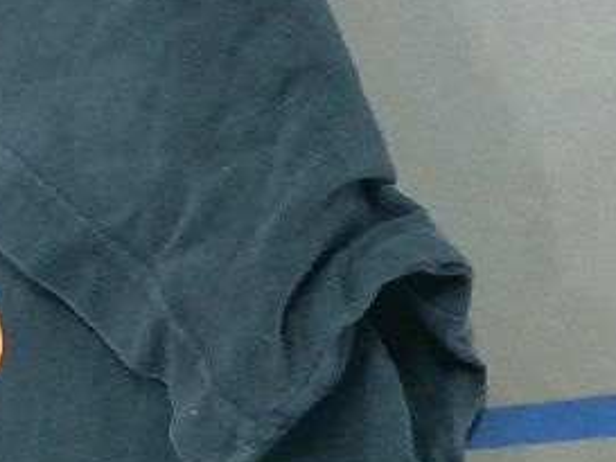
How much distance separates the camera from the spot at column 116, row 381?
Around 290 millimeters
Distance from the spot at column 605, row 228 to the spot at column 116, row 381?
Around 135 millimeters
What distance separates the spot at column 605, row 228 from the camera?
Around 260 millimeters
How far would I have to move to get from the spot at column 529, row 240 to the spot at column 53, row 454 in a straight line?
Around 144 millimeters
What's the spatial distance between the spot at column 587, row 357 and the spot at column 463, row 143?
Around 62 millimeters
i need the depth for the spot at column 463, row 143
Around 274 millimeters
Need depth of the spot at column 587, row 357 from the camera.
Around 255 millimeters
